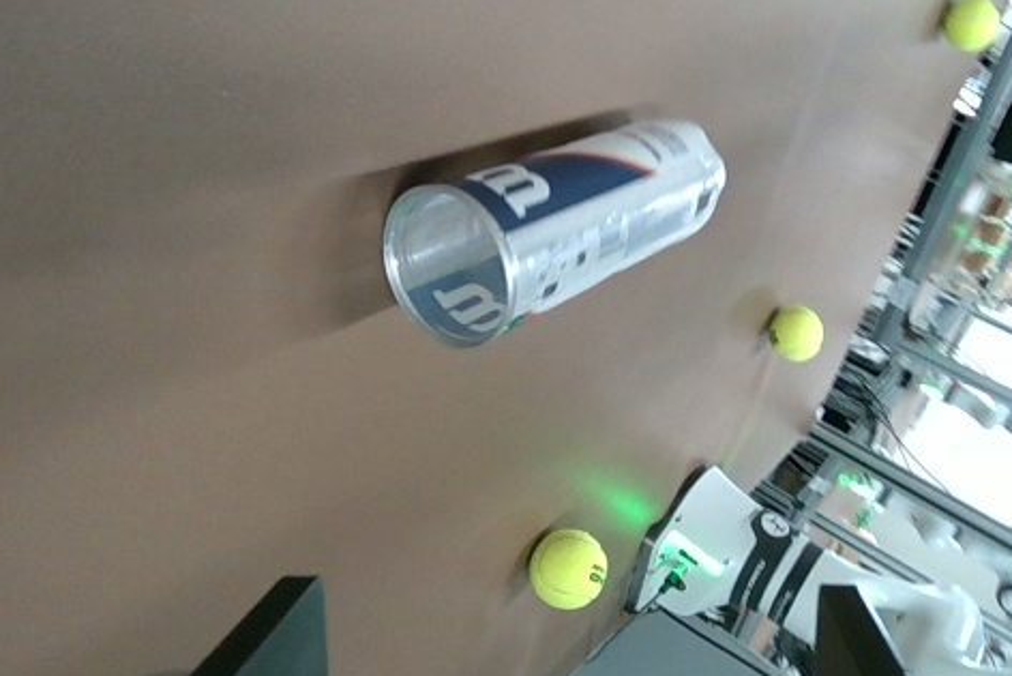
### Would the can go between two walls 4 cm apart? True or false?
False

### How far from the camera would you say the can is? Use cm. Tell me briefly.
Maybe 36 cm.

### Estimate the tennis ball at <567, 565>'s real width, not how big it looks in the image. Use cm. Tell me briefly.
6 cm

